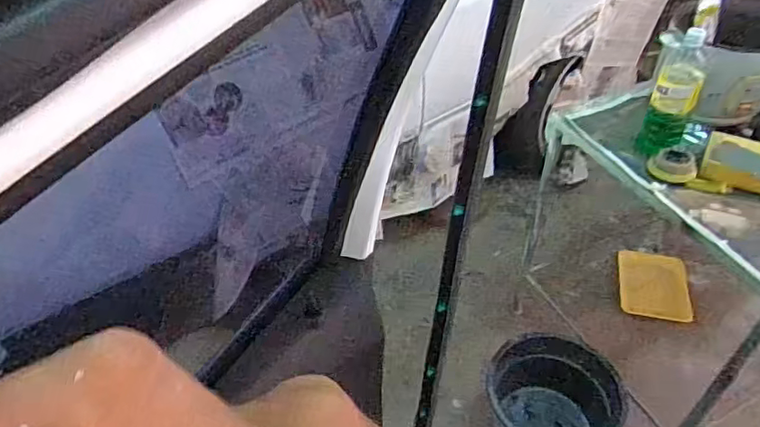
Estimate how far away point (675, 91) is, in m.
1.10
